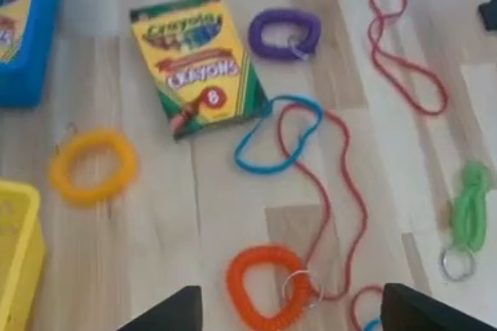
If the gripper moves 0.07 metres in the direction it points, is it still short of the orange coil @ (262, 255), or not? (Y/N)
Y

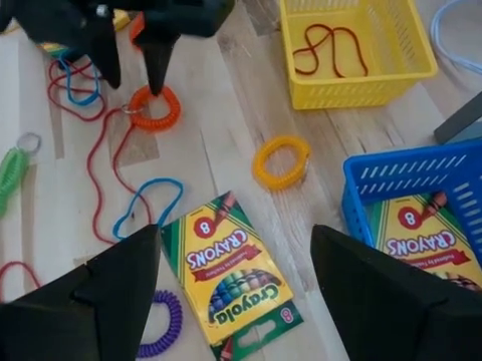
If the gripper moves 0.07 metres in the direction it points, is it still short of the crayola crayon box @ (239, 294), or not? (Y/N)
Y

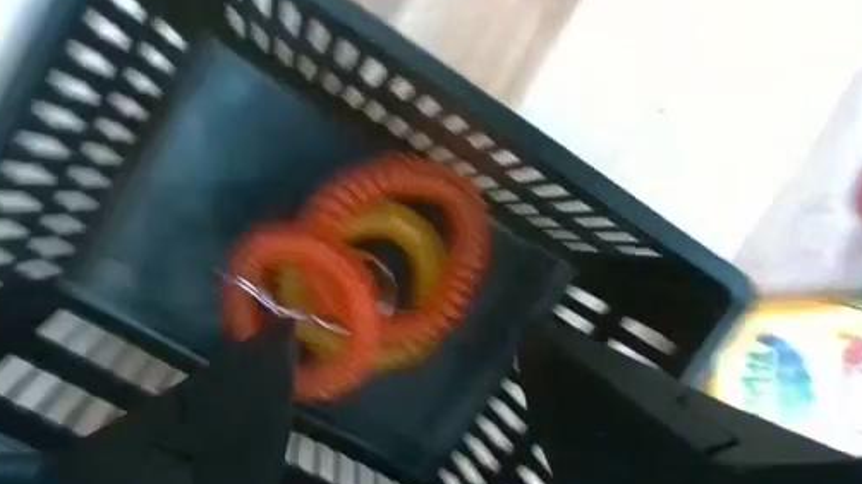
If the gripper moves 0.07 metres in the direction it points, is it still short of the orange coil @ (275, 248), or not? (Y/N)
N

